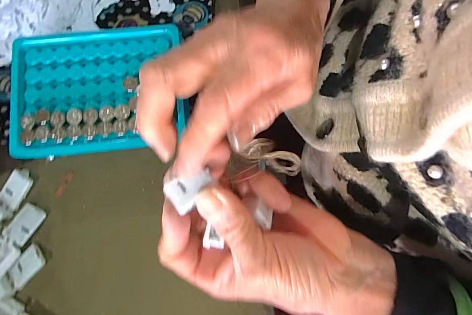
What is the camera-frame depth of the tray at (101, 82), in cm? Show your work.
Edge pixels: (13, 42), (181, 41)
Real size across the view: about 13.6 cm
Size in the image = sqrt((181 - 13)^2 + (42 - 41)^2) = 168 px
Focal length: about 310 px
Distance = focal length * real size / size in the image = 310 * 13.6 / 168 = 25.1 cm
